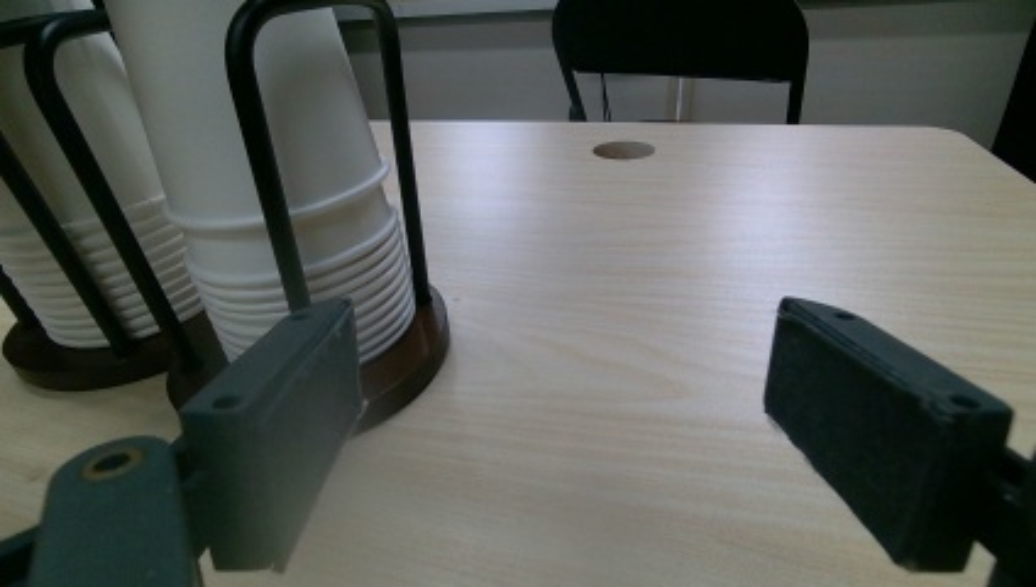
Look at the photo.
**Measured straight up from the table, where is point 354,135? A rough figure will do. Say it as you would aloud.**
nine centimetres

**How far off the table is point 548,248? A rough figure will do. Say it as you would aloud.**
zero centimetres

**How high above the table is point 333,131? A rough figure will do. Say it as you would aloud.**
nine centimetres

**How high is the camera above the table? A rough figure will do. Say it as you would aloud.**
thirteen centimetres

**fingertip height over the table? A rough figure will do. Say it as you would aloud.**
seven centimetres

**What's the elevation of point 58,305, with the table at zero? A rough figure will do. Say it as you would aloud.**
three centimetres

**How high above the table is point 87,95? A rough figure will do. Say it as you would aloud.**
ten centimetres

